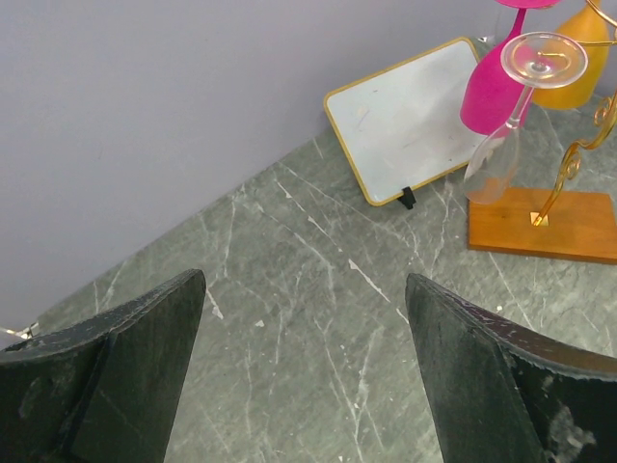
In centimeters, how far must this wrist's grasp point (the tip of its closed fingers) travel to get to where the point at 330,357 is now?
43.8

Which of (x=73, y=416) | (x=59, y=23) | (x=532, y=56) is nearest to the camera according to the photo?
(x=73, y=416)

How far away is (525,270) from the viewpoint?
1.887ft

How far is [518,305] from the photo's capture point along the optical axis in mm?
550

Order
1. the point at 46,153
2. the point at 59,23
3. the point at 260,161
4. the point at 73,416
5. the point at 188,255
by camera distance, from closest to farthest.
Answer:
the point at 73,416 < the point at 59,23 < the point at 46,153 < the point at 188,255 < the point at 260,161

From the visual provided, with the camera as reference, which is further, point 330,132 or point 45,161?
point 330,132

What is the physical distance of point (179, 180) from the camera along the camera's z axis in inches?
26.19

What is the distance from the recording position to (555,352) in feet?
0.245

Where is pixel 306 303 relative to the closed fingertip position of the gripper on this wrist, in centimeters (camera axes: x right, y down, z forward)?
(-0.4, 9.2, 45.6)

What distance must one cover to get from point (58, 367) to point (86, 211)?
2.021 feet

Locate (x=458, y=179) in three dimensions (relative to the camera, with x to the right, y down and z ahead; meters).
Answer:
(0.274, -0.098, 0.682)

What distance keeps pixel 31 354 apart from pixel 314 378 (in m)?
0.515

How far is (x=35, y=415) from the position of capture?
61mm

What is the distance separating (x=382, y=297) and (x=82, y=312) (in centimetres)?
52.2

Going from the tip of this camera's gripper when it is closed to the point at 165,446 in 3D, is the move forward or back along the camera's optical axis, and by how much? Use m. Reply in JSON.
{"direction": "back", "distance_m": 0.032}

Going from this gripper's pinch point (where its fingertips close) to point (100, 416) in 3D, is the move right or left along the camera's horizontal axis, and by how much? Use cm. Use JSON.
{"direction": "left", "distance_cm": 4.5}

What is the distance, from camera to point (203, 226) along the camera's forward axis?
0.719 metres

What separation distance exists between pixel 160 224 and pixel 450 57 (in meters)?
0.611

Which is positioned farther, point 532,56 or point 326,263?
point 326,263

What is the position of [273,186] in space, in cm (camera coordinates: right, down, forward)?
(-6.7, -9.3, 74.3)

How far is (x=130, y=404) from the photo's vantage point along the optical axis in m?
0.092

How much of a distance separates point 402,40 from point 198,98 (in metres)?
0.442

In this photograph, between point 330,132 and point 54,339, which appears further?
point 330,132

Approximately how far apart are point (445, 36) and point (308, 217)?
52.7cm

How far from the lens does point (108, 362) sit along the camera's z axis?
3.19 inches

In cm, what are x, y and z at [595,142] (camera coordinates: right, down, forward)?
(32.7, -10.4, 42.4)

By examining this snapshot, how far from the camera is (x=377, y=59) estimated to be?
751mm
